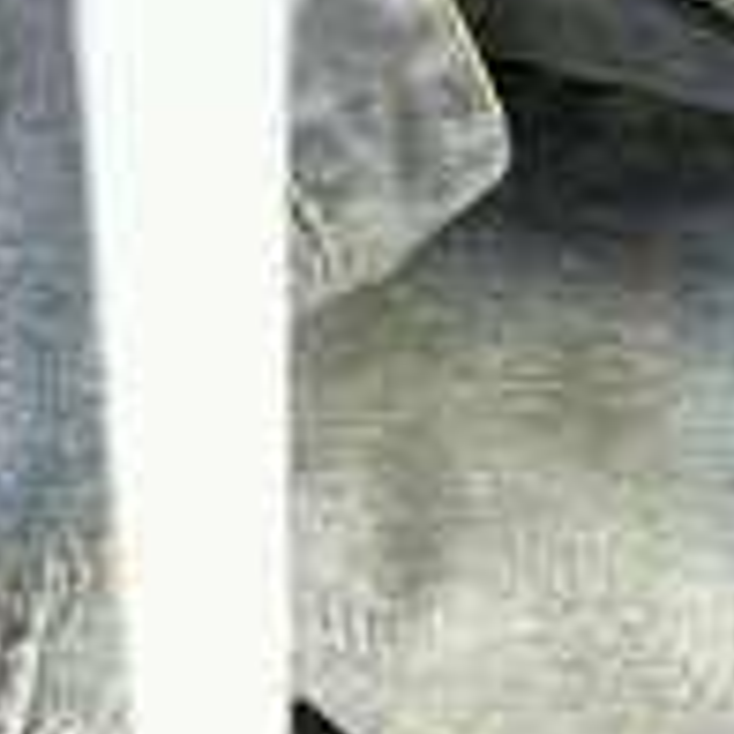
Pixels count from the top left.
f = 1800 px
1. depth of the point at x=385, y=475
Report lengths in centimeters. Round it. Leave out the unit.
28
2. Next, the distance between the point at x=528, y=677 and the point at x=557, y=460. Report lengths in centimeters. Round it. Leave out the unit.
4
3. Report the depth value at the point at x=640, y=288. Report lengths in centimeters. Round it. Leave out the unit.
30
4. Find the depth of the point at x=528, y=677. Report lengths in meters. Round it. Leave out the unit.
0.29
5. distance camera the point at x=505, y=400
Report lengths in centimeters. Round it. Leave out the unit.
29
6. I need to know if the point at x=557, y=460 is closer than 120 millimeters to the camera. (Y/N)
N.
